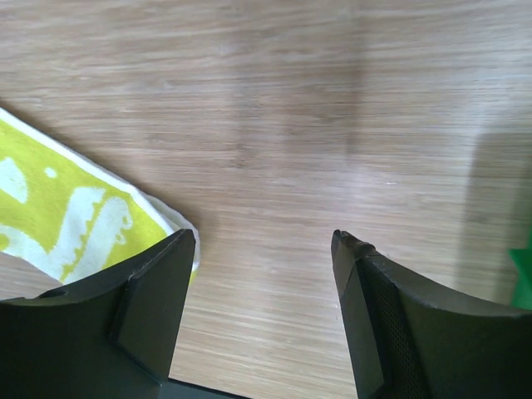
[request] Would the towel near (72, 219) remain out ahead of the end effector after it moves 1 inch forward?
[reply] yes
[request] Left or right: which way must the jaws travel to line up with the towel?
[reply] The side of the gripper that the towel is on is the left.
